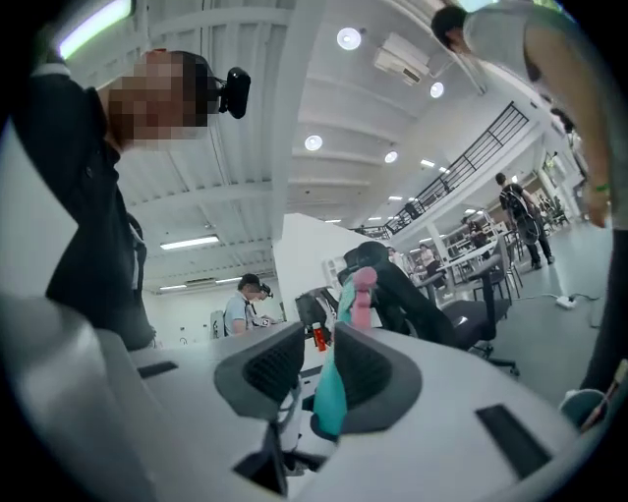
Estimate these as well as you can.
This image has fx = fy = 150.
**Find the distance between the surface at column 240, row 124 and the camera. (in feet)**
3.8

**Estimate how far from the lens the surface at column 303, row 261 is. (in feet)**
12.4

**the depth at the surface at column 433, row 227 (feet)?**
15.3

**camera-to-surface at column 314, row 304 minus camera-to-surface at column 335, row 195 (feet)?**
-15.2

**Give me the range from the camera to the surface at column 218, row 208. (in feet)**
7.3

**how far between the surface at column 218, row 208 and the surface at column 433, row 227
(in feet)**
21.7

